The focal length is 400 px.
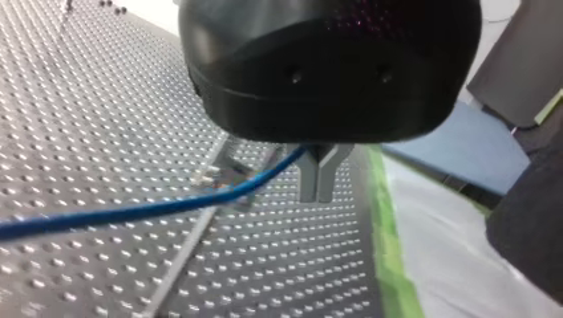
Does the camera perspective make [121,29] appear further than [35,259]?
Yes

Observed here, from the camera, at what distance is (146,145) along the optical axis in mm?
419

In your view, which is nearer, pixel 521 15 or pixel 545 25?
pixel 545 25

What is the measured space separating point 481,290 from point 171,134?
0.452 meters

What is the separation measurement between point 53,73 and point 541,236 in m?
0.786

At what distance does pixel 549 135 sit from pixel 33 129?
123.8 cm

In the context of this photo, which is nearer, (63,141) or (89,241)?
(89,241)

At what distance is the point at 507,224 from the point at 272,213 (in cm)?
54.8

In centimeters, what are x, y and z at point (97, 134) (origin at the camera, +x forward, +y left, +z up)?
(39.3, 18.3, 3.6)

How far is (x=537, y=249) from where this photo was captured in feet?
2.337

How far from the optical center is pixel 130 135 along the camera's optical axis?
0.418 m

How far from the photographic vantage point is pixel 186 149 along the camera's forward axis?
453 millimetres

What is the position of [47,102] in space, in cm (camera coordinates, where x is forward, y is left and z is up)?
(39.4, 23.2, 6.7)

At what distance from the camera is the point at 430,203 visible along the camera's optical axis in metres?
0.735

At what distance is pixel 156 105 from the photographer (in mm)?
506

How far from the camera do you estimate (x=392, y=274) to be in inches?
17.55

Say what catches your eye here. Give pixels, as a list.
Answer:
- blue cable (134, 213)

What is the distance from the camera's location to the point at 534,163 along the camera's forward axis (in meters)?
0.774
